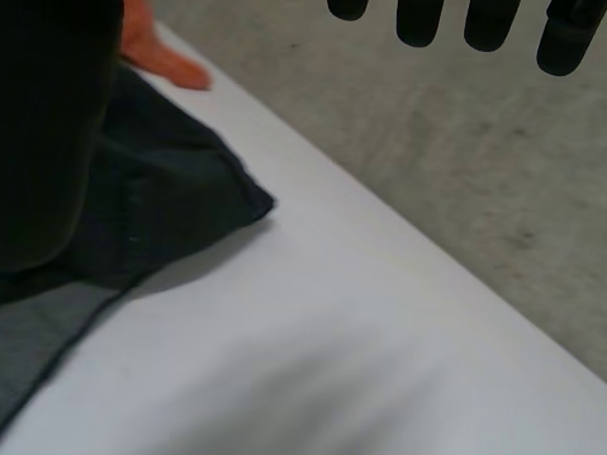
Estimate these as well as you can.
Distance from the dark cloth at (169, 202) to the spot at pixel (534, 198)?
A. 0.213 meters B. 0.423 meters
B. 0.423 meters
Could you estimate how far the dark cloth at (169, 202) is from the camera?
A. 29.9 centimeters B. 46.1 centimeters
A. 29.9 centimeters
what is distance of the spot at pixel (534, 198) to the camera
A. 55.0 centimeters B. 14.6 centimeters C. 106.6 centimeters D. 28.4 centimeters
A. 55.0 centimeters
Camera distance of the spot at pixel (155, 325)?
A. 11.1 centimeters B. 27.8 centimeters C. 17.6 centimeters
B. 27.8 centimeters
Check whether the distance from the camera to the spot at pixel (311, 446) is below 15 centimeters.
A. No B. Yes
A. No
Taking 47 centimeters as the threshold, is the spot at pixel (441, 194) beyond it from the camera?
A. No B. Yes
B. Yes
